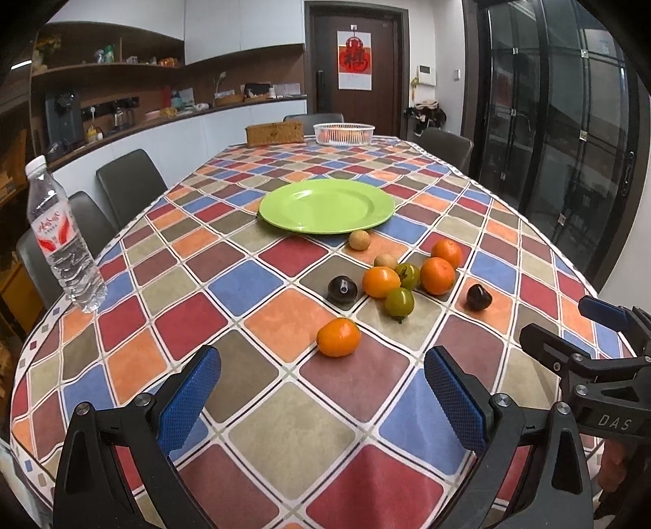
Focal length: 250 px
pixel (408,259) distance to camera:
30.0 centimeters
pixel (206,222) depth value:
40.5 centimeters
closer one (pixel (468,291), pixel (305,62)):
pixel (468,291)
viewer distance to pixel (215,84):
164.4 centimeters
pixel (172,405) distance from viewpoint:
6.3 centimeters
pixel (333,418) depth:
15.8 centimeters
